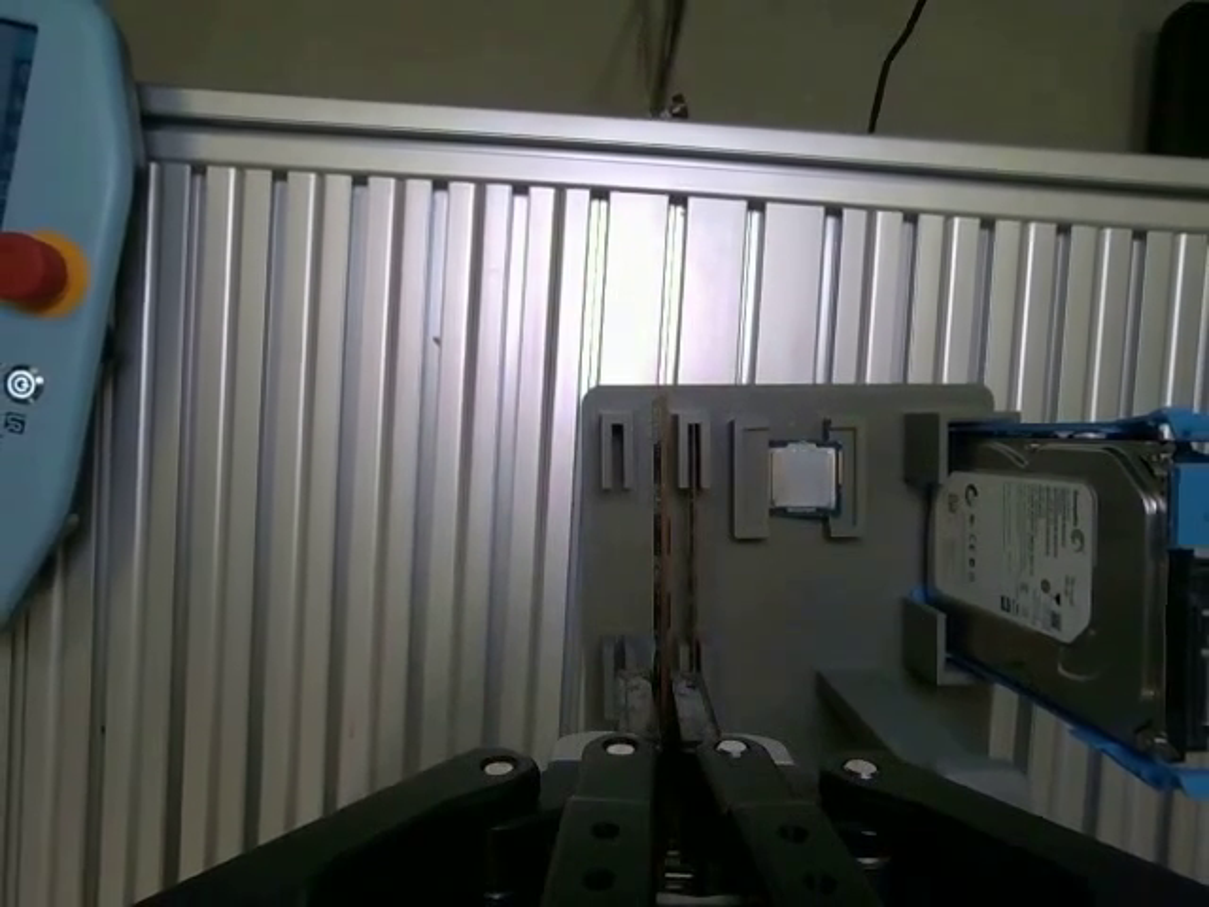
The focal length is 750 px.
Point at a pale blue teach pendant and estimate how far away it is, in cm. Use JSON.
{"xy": [38, 284], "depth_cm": 30.8}
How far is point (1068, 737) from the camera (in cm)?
38.4
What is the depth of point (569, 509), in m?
0.370
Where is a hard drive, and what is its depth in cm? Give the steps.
Location: (1049, 569)
Edge pixels: (1069, 429), (1069, 718)
Apparent size = 718 - 429 = 289 px
Real size ≈ 10.4 cm
Depth = focal length × real size / apparent size = 750 × 10.4 / 289 = 27.0 cm
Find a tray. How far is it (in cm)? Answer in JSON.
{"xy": [756, 626], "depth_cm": 37.0}
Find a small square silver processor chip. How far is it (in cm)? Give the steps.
Location: (803, 479)
Edge pixels: (804, 443), (804, 513)
Apparent size = 513 - 443 = 70 px
Real size ≈ 3.4 cm
Depth = focal length × real size / apparent size = 750 × 3.4 / 70 = 36.4 cm
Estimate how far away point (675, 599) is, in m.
0.361
